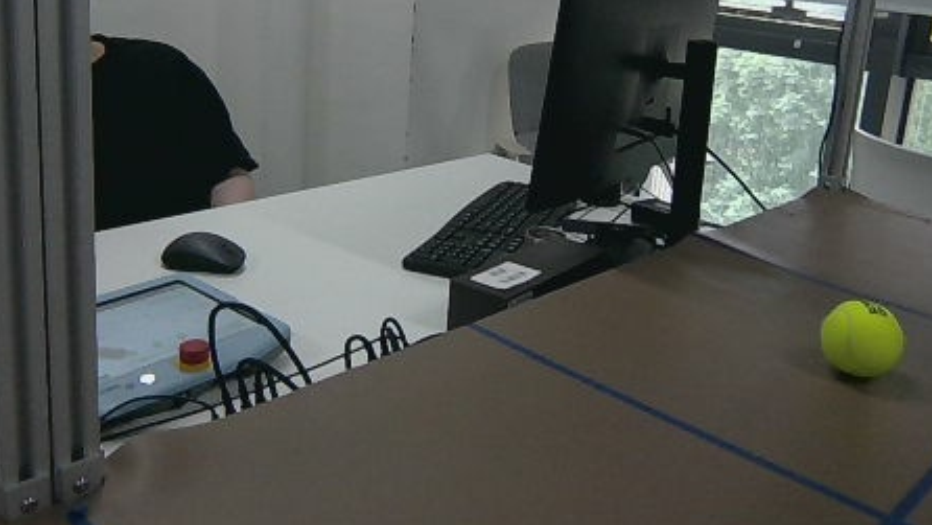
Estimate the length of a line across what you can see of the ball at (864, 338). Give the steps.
Real span ≈ 4.7 cm
Endpoints: (822, 338), (903, 338)
Span in pixels = 903 − 822 = 81 px
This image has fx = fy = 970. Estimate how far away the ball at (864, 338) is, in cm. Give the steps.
Depth = focal length × real span / span in pixels = 970 × 4.7 / 81 = 56.3 cm
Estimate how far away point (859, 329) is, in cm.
58.5
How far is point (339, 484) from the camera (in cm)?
46.2
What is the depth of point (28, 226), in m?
0.461
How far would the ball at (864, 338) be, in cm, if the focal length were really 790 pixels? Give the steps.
Depth = focal length × real span / span in pixels = 790 × 4.7 / 81 = 45.8 cm
